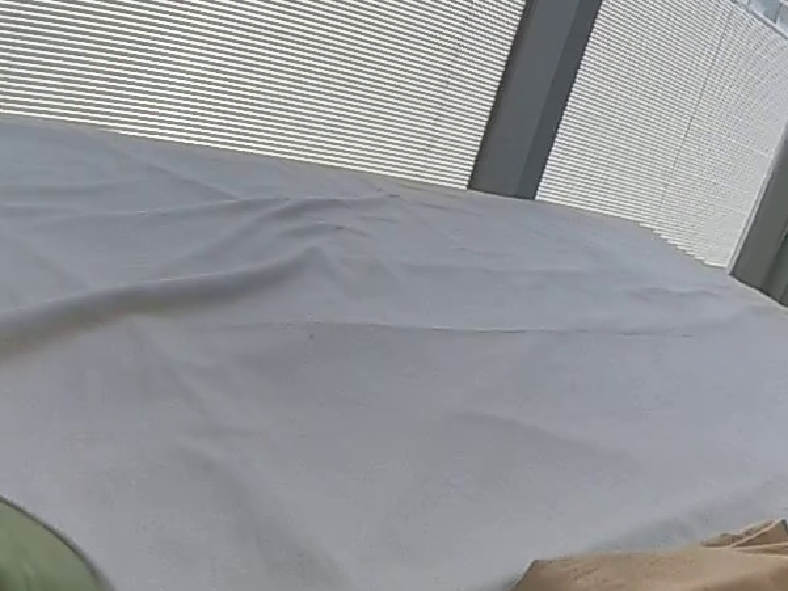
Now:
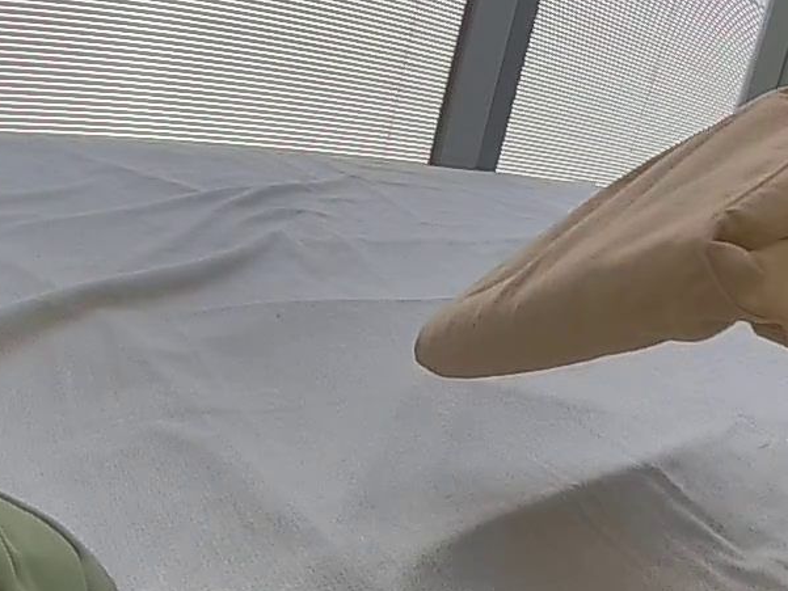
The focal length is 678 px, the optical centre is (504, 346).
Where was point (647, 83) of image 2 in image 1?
[689, 123]
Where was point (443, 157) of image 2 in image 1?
[483, 183]
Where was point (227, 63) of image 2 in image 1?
[274, 72]
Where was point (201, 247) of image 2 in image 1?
[236, 258]
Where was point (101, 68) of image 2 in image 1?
[148, 67]
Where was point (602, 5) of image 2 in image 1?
[651, 43]
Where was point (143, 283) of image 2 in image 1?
[176, 292]
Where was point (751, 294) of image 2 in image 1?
moved
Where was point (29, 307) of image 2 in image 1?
[59, 307]
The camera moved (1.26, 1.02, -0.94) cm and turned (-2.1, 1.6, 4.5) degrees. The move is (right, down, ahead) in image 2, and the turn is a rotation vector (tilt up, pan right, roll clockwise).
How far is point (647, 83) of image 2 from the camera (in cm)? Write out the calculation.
In image 1: (689, 123)
Lens distortion: too large to triangulate
Depth ~ 177.0 cm
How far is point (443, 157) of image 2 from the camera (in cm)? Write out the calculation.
In image 1: (483, 183)
Lens distortion: small
With the camera's turn undone = (483, 183) rotated by (2.1, -1.6, -4.5) degrees = (450, 159)
Shift in x = 450 - 443 = 7 px, too small to triangulate
Depth ~ 156.0 cm
